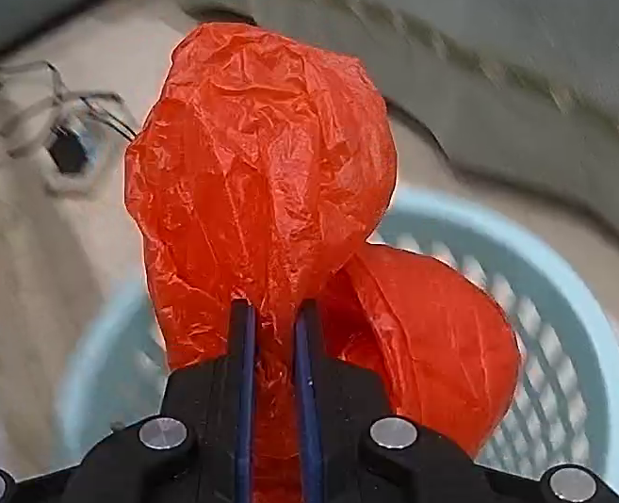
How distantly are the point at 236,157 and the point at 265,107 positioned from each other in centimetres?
1.5

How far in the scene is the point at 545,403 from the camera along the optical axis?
30.2 cm

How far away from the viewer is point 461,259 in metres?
0.328

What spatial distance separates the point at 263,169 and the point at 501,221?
0.209 metres

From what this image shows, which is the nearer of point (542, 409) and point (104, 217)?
point (542, 409)

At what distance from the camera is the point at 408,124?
32.95 inches

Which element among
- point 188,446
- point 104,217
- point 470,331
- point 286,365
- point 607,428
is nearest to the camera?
point 188,446

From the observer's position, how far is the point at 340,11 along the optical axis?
75.9 centimetres

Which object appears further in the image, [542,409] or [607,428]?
[542,409]

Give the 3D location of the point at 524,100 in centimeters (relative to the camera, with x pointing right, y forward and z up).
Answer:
(23.6, 59.0, 15.9)

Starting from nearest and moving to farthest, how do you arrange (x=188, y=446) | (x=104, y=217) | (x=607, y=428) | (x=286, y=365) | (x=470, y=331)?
(x=188, y=446) → (x=286, y=365) → (x=470, y=331) → (x=607, y=428) → (x=104, y=217)

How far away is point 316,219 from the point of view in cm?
12.2

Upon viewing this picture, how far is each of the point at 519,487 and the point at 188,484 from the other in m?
0.047

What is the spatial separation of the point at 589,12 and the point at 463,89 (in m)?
0.215

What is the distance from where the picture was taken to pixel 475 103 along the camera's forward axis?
650mm

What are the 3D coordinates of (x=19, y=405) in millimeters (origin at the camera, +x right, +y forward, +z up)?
(-130, 235, -73)

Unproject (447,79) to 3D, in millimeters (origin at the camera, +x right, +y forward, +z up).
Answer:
(167, 659, 201)

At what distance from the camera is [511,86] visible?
0.591 metres

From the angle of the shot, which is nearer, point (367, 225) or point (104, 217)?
point (367, 225)

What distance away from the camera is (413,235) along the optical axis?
33.3cm

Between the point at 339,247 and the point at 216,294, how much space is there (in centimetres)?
2.8

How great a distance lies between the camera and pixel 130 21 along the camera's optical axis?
1255 mm

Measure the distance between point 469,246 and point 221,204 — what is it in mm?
220
